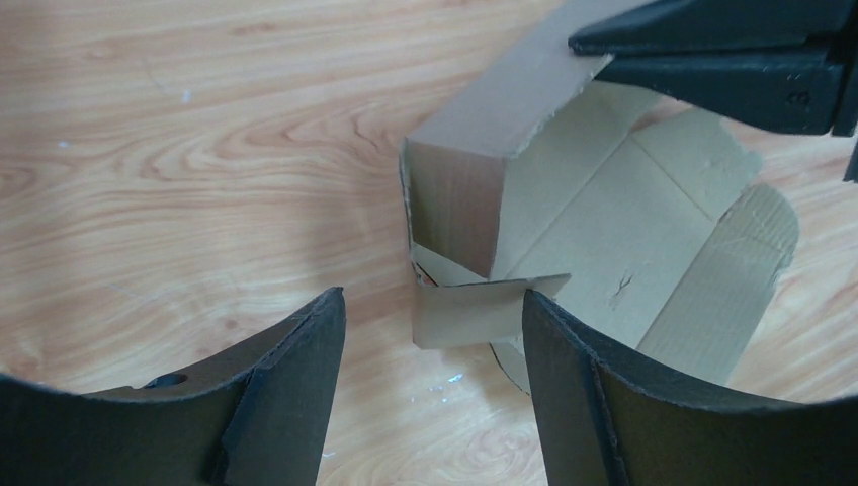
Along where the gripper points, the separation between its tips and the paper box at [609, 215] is 0.115 meters.
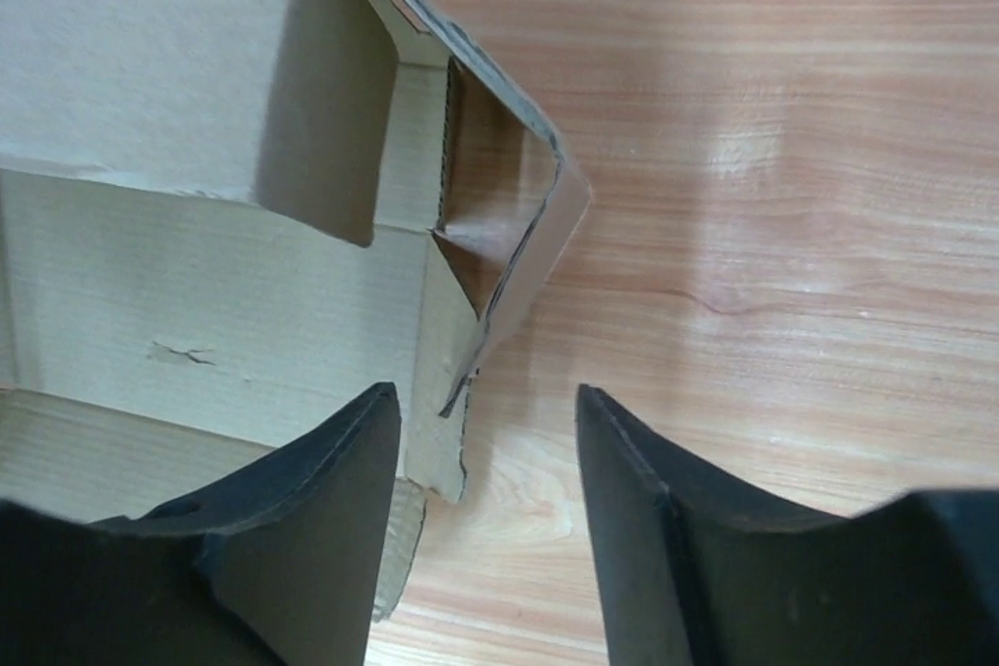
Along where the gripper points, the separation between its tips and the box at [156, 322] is 0.063 meters.
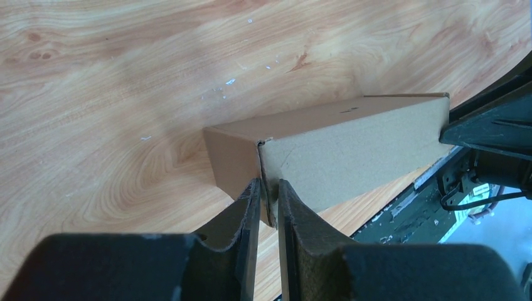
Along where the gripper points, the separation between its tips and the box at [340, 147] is 0.027 meters.
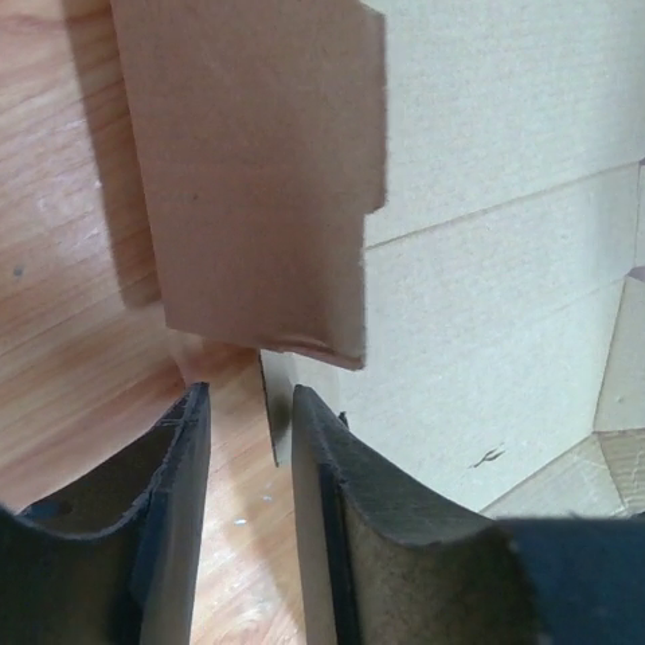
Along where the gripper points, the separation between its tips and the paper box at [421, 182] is 0.066 meters.
